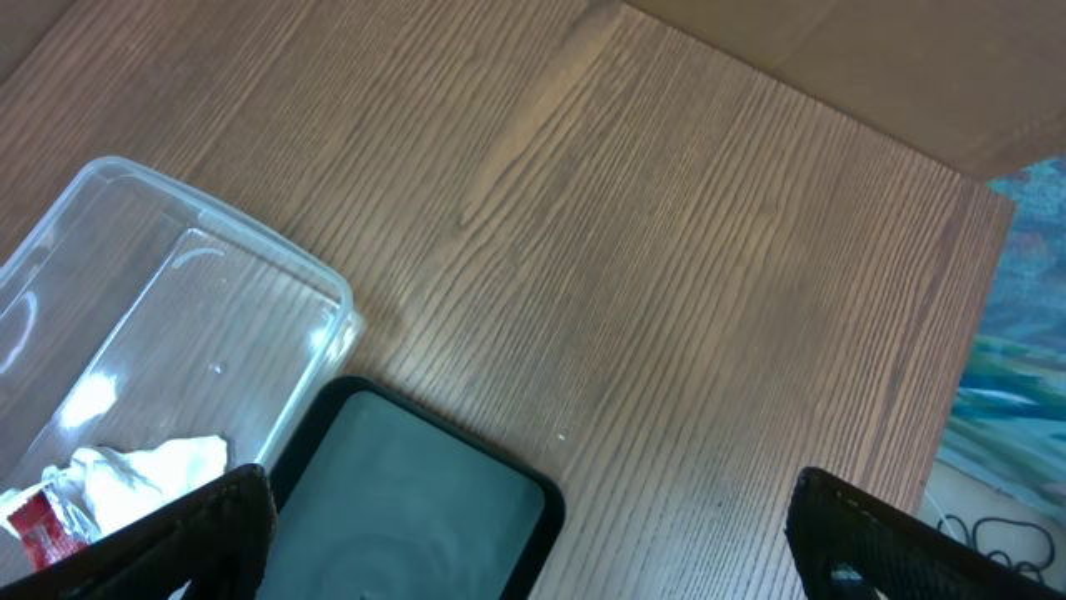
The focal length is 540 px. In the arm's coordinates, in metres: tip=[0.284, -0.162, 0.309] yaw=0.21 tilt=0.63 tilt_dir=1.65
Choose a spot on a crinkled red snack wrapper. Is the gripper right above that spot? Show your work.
Crinkled red snack wrapper: pixel (45, 522)
Going straight down, the gripper lands at: (490, 424)
Error right in the picture ≈ -0.298 m
Error up in the picture ≈ -0.065 m
Picture right, in the arm's axes = (cos(yaw), sin(yaw)) = (cos(0.21), sin(0.21)) = (0.978, 0.208)
Picture up, in the arm's axes = (-sin(yaw), cos(yaw)) = (-0.208, 0.978)
Move = error right · picture right + error up · picture up = -0.298 · (0.978, 0.208) + (-0.065) · (-0.208, 0.978) = (-0.278, -0.126) m
New position = tip + move = (0.284, -0.162) + (-0.278, -0.126) = (0.006, -0.288) m
Distance to move = √((-0.278)² + (-0.126)²) = 0.305 m
Lined up (within 0.02 m)? 0.305 ≥ 0.02, so no
